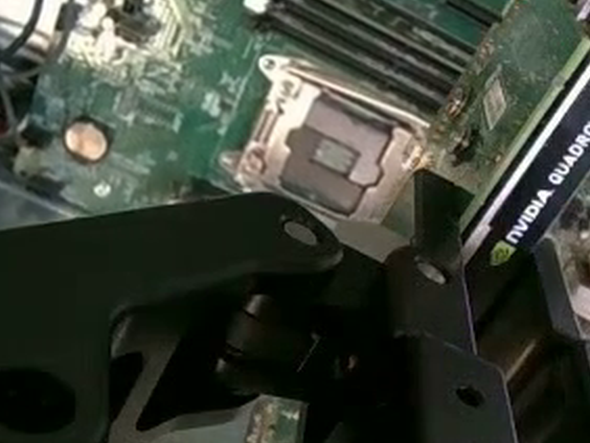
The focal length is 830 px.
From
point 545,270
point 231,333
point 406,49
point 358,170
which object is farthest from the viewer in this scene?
point 358,170

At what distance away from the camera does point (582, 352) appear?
0.112m

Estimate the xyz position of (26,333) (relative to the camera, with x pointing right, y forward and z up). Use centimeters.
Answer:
(-2.3, 7.7, -1.0)

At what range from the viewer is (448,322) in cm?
10.5

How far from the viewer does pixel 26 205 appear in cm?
44.6

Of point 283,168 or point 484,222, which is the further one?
point 283,168

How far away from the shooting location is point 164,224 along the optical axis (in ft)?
0.325

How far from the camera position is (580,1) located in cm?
13.4

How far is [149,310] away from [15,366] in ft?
0.059

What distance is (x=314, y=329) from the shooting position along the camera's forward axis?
4.30 inches

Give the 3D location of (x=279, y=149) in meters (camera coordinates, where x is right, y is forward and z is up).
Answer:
(-0.007, 0.421, 0.035)

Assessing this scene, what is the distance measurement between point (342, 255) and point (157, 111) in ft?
1.054

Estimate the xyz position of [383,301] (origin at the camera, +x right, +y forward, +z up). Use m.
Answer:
(0.012, 0.108, -0.011)

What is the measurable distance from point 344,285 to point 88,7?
32.9cm

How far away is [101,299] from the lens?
0.084 meters

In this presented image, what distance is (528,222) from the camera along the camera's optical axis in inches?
5.12

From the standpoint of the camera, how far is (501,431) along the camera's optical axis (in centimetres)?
8.4

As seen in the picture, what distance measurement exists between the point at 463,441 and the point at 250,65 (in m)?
0.343

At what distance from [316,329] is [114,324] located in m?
0.033

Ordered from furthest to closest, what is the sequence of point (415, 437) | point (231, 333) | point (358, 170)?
point (358, 170) → point (231, 333) → point (415, 437)

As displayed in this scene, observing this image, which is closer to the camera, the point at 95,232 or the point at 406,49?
the point at 95,232

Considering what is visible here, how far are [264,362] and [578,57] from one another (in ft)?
0.218

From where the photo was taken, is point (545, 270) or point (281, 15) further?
point (281, 15)
